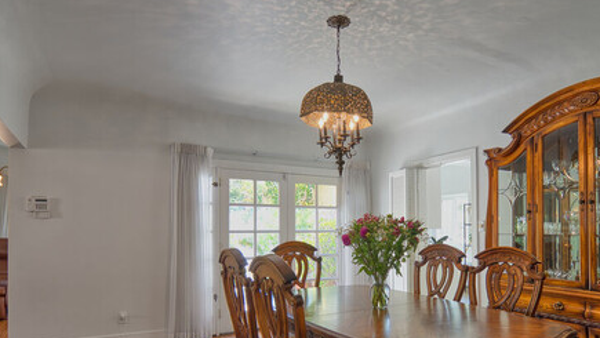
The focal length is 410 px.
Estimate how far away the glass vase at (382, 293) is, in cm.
239.6
